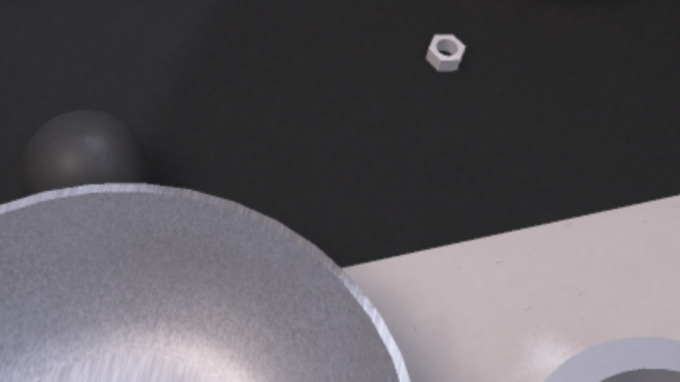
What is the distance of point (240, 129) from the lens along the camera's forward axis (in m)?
0.441

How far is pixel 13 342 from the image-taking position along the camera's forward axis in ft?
1.215

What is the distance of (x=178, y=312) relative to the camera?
0.381 meters

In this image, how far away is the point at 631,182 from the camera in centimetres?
44.7

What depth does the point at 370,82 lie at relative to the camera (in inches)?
18.14

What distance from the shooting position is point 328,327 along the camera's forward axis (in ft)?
1.195

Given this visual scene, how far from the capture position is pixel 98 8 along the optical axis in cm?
46.6
